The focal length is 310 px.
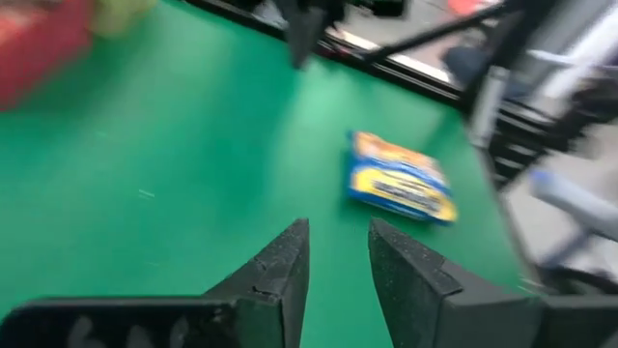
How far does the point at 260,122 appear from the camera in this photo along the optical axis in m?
0.401

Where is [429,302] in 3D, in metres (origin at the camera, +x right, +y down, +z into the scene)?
(0.024, 0.025, 0.063)

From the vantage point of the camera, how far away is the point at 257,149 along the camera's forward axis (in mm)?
366

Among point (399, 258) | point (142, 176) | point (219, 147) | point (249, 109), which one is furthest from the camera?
point (249, 109)

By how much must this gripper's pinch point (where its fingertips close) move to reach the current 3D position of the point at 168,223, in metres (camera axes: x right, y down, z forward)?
(-0.133, 0.021, 0.158)

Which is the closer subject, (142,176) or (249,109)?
(142,176)

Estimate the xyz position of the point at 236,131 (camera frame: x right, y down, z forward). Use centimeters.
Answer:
(-9.1, -5.4, 37.5)

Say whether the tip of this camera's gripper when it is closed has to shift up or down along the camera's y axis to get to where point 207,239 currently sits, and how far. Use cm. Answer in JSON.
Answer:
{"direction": "down", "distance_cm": 3.5}

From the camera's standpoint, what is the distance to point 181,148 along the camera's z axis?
329 millimetres

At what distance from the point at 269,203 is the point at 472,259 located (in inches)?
9.42

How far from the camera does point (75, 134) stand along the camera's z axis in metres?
0.297

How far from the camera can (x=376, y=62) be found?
604 millimetres

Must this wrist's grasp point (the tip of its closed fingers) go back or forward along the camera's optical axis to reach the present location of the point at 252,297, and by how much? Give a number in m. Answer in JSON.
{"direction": "back", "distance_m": 0.053}

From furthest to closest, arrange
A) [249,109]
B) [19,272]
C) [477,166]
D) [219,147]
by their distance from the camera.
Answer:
1. [477,166]
2. [249,109]
3. [219,147]
4. [19,272]

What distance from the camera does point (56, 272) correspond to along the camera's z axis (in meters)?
0.216

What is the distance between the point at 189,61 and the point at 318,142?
219 mm

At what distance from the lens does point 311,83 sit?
51.0 centimetres

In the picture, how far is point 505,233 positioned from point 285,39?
481mm

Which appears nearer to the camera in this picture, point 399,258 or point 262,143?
point 399,258

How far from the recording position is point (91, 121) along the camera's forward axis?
31.4 cm

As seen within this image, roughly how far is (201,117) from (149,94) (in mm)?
68

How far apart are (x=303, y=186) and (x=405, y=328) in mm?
276

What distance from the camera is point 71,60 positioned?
363 mm

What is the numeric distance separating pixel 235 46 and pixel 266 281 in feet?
1.697

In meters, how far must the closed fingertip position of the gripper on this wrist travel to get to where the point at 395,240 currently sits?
0.027

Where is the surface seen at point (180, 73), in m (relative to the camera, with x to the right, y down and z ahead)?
(-0.176, -0.137, 0.415)
